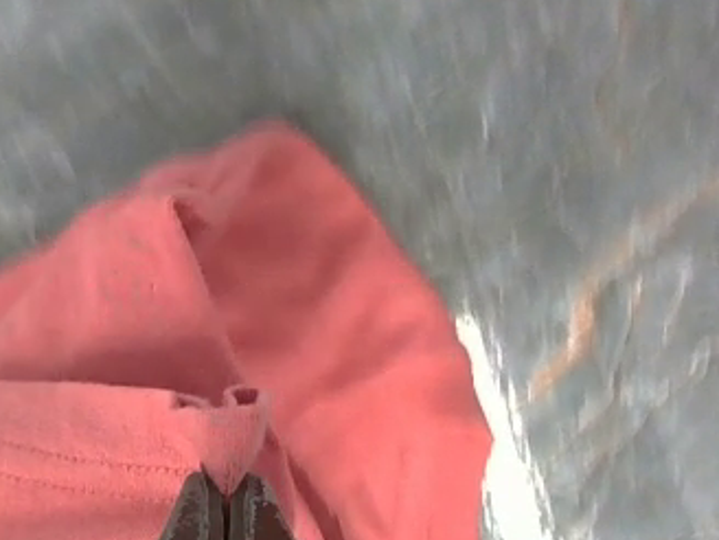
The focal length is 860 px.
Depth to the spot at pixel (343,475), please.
25.4 cm
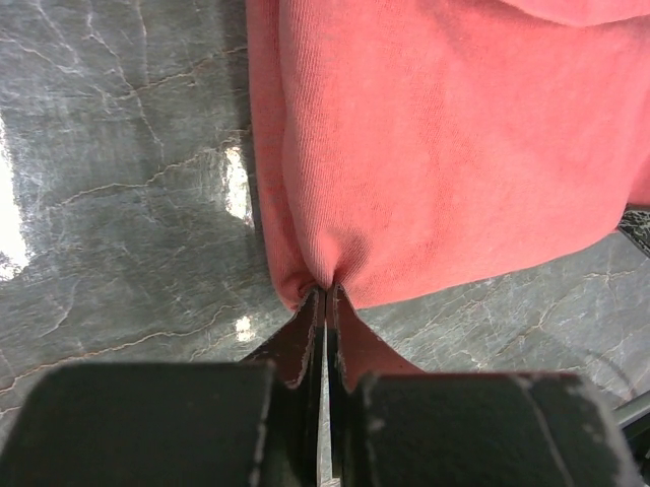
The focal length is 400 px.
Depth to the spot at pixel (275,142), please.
12.5 cm
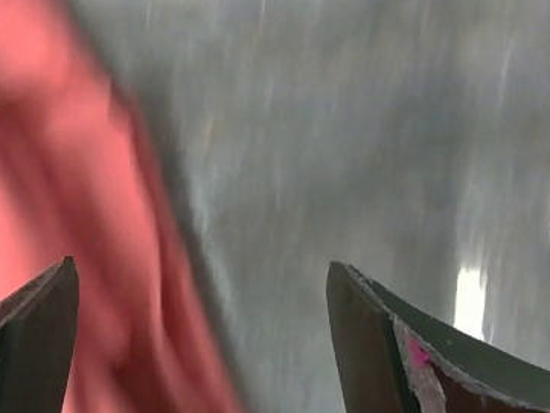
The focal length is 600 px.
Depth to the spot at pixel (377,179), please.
19.1 cm
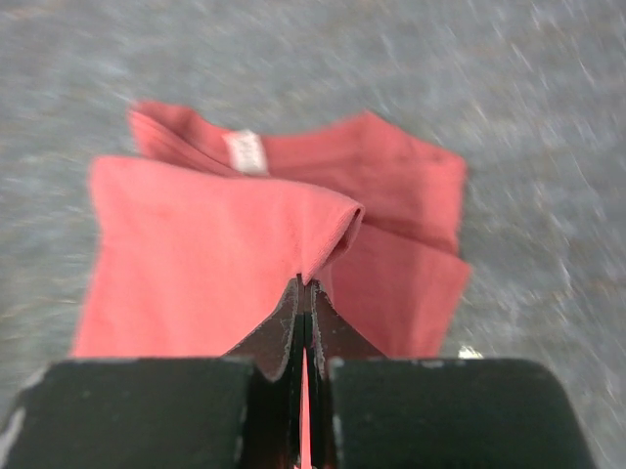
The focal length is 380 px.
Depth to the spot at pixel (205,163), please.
29.9 cm
